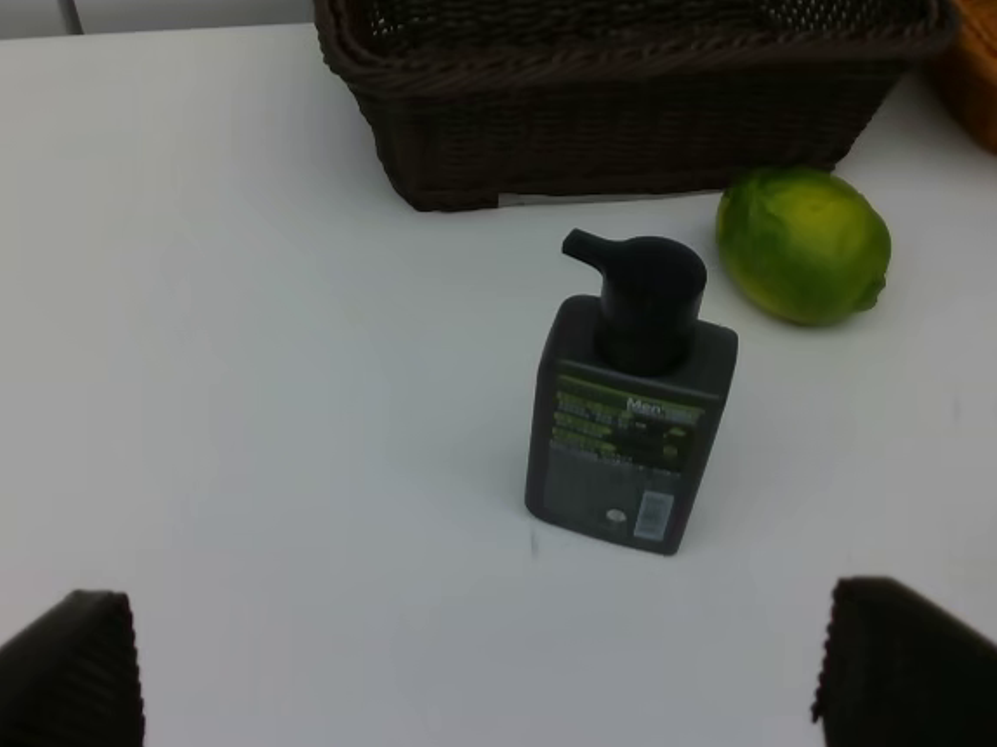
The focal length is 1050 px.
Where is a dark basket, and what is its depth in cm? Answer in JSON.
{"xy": [539, 66], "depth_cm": 45.7}
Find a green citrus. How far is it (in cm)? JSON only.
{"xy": [806, 245], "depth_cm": 46.0}
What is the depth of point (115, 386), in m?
0.463
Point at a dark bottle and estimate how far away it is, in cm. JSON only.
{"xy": [636, 376], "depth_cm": 34.6}
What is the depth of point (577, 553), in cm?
41.3
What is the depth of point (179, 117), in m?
0.584
